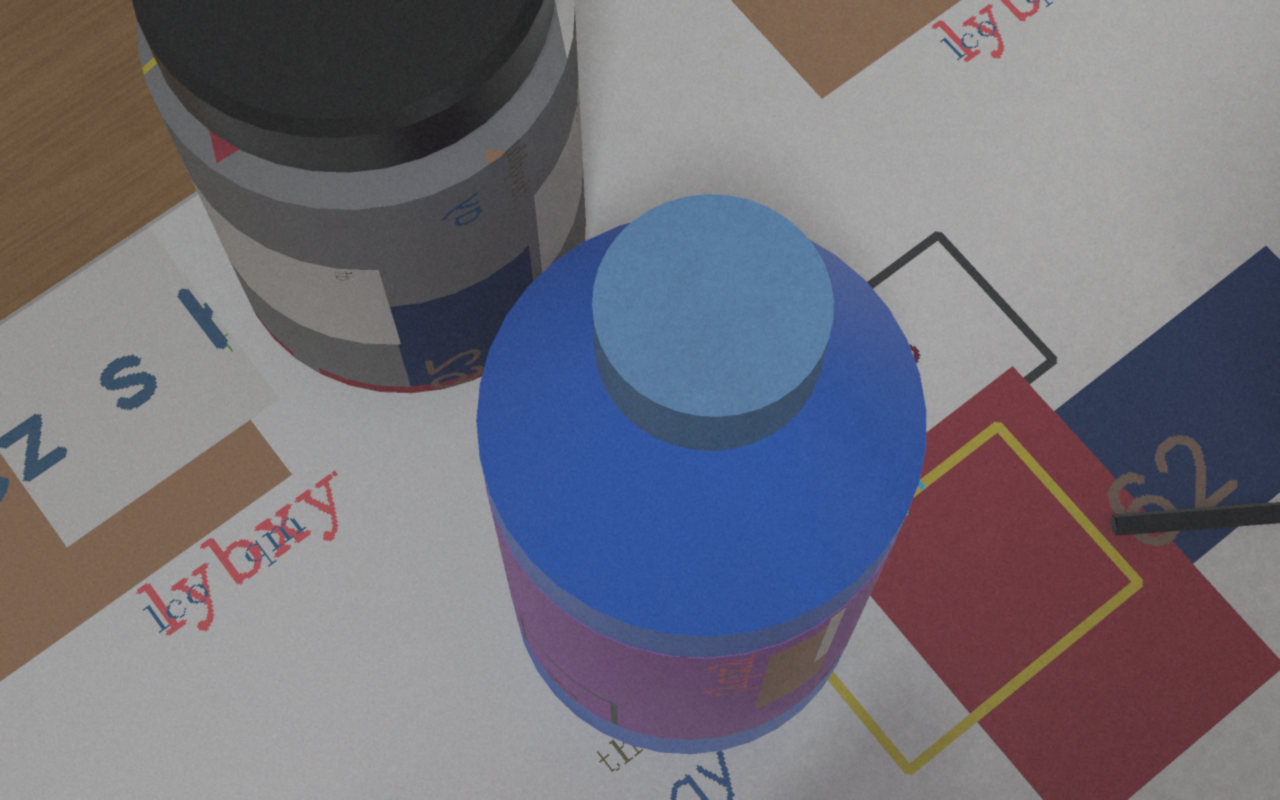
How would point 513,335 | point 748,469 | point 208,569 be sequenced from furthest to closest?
1. point 208,569
2. point 513,335
3. point 748,469

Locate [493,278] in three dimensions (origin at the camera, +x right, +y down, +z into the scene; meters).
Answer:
(-0.026, -0.021, 0.336)

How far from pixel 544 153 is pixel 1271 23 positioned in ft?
0.593

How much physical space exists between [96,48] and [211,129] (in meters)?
0.904

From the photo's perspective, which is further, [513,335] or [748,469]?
[513,335]

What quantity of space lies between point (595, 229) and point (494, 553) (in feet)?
0.232

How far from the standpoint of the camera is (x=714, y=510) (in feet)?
0.834

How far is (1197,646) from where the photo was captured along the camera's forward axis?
14.24 inches

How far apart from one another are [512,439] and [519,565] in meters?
0.024

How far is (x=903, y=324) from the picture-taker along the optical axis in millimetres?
384

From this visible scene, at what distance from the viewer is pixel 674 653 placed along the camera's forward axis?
0.277 m

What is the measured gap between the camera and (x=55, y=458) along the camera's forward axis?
0.374 meters

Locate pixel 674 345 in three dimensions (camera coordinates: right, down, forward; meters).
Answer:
(0.004, -0.007, 0.237)

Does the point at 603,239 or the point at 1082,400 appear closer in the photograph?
the point at 603,239

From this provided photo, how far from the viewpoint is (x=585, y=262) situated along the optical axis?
0.277m

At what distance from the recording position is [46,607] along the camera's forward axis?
1.192ft

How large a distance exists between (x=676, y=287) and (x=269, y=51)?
0.082m

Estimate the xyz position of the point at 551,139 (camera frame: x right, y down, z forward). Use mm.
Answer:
(-14, -43, 315)

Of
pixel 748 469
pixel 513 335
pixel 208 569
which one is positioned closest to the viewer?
pixel 748 469

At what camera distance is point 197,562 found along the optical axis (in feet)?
1.203

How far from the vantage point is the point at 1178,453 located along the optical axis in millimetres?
375

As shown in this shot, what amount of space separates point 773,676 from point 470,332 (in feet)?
0.299
